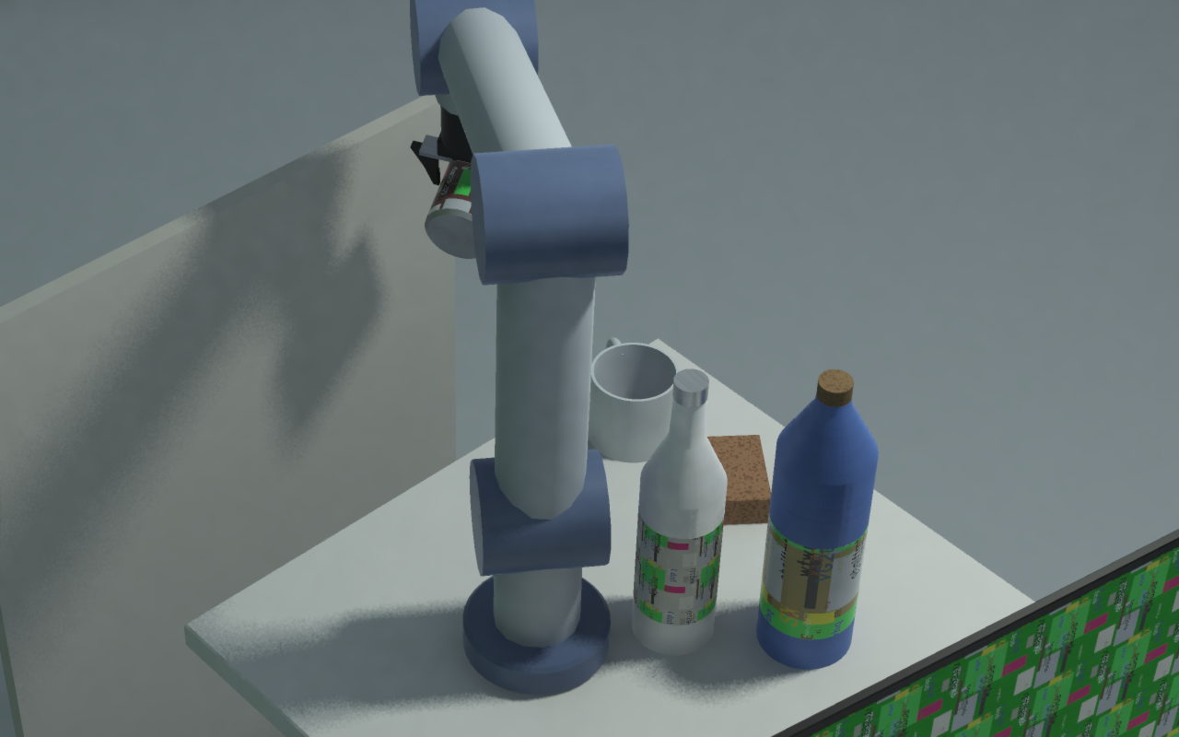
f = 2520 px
Report the depth value at the bottle at column 817, row 529. Reply in plain English. -> From where the picture was taken, the bottle at column 817, row 529 is about 2.17m away.
What's the distance to the spot at pixel column 643, row 548 from the camera position? Reply in plain English. -> The camera is separated from the spot at pixel column 643, row 548 by 2.23m.
Let me know the depth of the spot at pixel column 481, row 453. Reply in plain English. -> From the viewpoint of this photo, the spot at pixel column 481, row 453 is 2.49m away.
